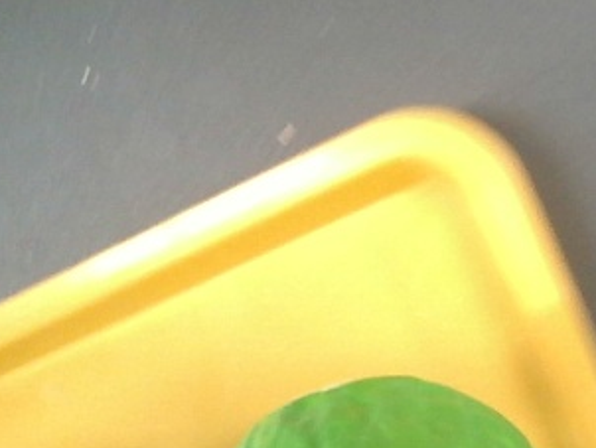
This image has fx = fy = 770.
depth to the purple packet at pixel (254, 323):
not visible
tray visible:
yep
